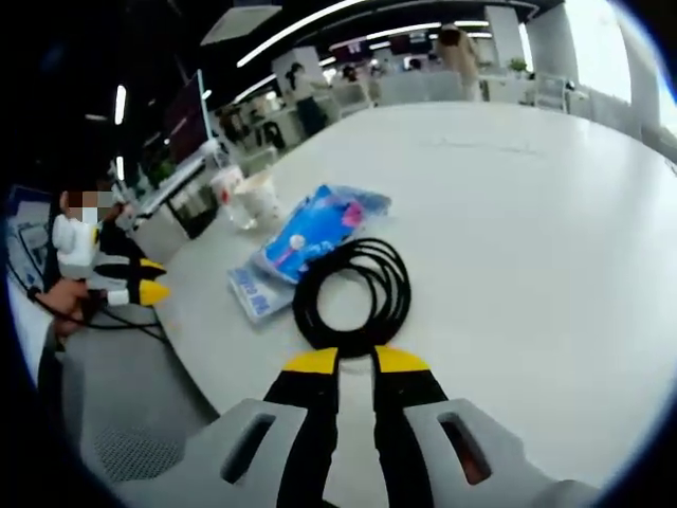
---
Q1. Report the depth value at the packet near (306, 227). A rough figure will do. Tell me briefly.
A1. Approximately 27 cm.

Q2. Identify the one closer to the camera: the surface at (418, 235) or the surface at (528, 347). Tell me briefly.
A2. The surface at (528, 347) is the nearer one.

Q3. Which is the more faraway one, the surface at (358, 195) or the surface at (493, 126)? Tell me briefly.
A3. The surface at (493, 126) is deeper.

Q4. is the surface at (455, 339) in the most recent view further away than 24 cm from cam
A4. no

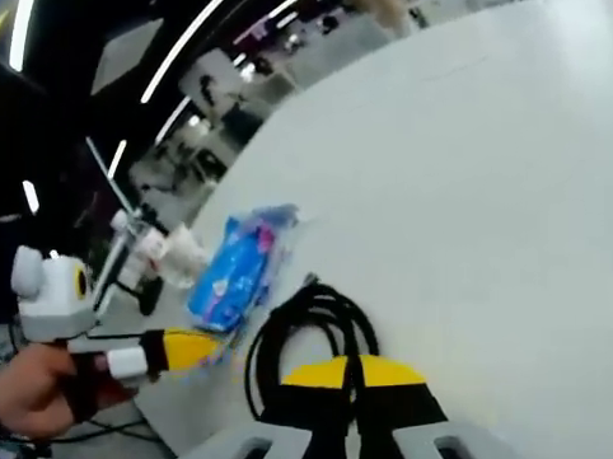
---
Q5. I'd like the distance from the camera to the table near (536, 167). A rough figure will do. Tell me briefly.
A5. Somewhere near 15 cm.

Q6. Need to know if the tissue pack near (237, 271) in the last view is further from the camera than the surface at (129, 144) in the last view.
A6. no

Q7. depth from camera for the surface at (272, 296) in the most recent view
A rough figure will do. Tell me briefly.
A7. The camera is 26 cm from the surface at (272, 296) in the most recent view.

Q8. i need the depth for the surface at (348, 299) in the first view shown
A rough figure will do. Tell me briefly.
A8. The depth is 21 cm.

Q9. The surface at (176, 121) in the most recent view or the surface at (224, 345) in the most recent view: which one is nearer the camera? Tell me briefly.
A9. The surface at (224, 345) in the most recent view, by the look of it.

